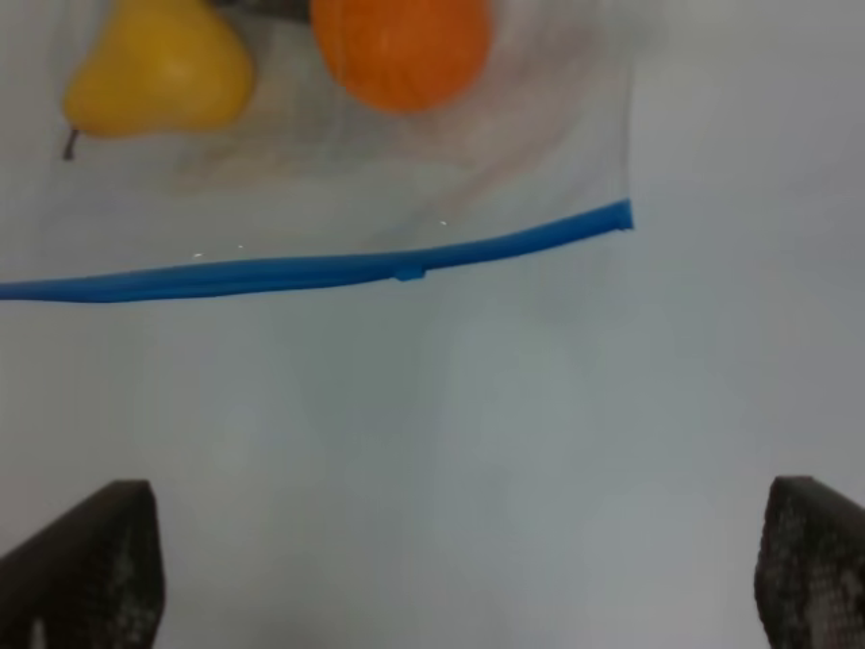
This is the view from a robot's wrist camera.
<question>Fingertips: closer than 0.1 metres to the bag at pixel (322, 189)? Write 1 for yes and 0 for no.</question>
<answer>0</answer>
